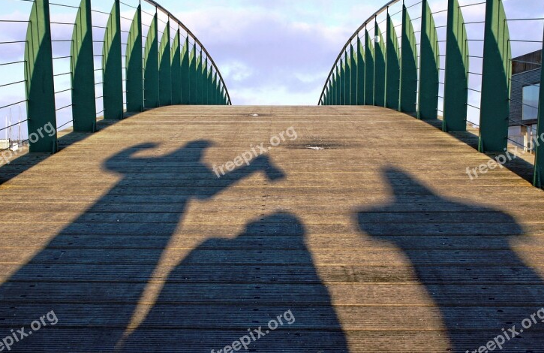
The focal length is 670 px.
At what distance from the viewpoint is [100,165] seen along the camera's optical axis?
8.20 metres

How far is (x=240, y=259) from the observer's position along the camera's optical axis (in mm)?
5308

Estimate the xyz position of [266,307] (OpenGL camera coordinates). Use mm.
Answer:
(-36, -893, -4539)

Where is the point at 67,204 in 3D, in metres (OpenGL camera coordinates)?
(-2.04, -0.28, -6.65)

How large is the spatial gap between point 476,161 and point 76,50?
6251mm

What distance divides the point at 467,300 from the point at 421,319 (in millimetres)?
463

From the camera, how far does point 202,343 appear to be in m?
4.11

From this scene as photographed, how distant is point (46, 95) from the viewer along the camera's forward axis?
887cm

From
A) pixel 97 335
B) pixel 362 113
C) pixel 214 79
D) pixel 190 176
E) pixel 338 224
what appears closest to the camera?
pixel 97 335

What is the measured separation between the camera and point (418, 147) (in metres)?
9.16

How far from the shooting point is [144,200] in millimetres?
6843

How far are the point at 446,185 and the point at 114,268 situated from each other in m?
3.82

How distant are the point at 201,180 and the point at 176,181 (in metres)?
0.28

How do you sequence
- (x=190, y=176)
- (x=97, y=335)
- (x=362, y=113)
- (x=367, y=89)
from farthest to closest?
(x=367, y=89), (x=362, y=113), (x=190, y=176), (x=97, y=335)

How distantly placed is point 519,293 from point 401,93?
344 inches

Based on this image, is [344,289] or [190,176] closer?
[344,289]

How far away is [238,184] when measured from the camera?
7332mm

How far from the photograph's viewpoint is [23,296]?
4.72 m

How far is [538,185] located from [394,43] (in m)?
7.71

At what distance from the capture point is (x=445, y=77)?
10166 millimetres

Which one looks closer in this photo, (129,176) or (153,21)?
(129,176)

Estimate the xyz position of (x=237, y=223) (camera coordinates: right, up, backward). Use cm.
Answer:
(-32, -43, -610)

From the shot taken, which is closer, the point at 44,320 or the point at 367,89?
the point at 44,320
